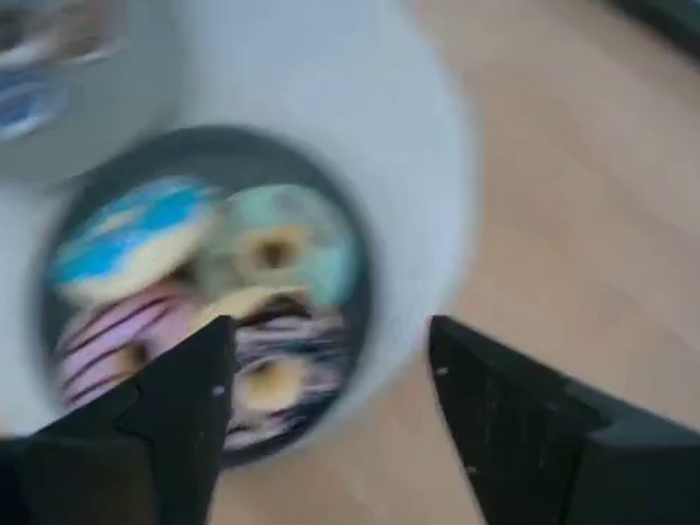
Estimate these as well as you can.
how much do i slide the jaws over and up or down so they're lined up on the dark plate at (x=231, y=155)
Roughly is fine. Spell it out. Left by forty-nine millimetres, then up by sixteen millimetres
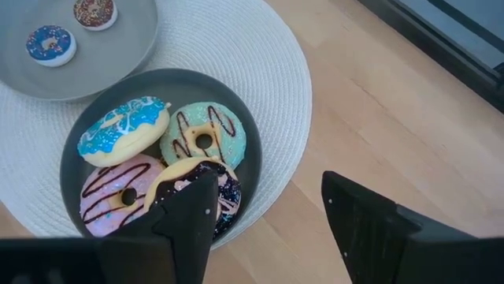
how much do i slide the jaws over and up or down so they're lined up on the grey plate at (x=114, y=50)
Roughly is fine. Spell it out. Left by one hundred seventy-six millimetres, then up by fifty-three millimetres
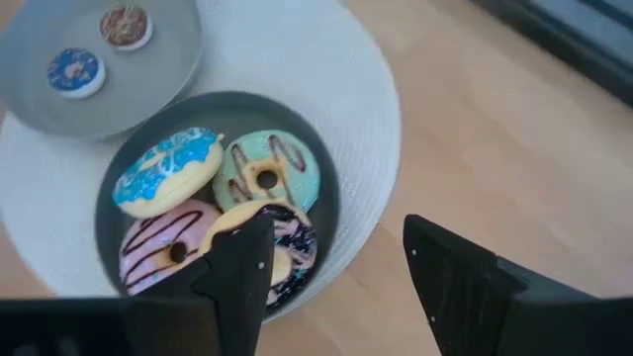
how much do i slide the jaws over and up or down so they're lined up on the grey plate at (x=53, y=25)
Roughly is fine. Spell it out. Left by two hundred eighty-three millimetres, then up by ninety millimetres
